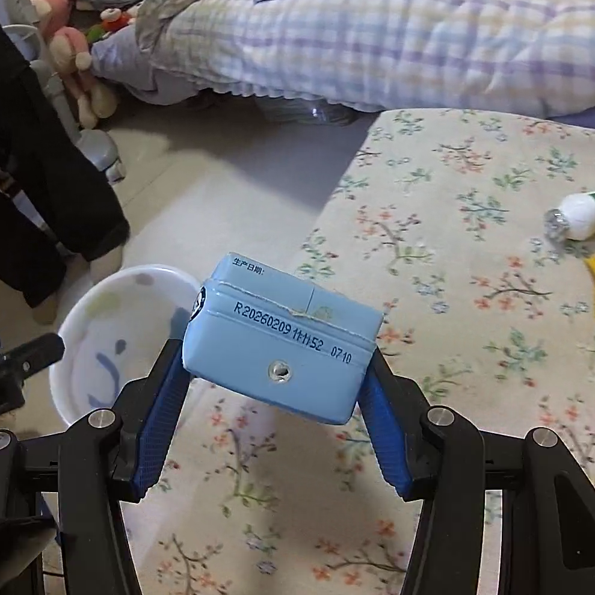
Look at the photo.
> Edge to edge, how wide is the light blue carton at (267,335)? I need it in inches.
roughly 1.4 in
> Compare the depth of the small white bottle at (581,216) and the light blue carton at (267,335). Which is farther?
the small white bottle
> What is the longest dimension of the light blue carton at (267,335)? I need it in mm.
roughly 52 mm
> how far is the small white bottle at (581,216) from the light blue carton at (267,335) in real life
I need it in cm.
roughly 25.2 cm
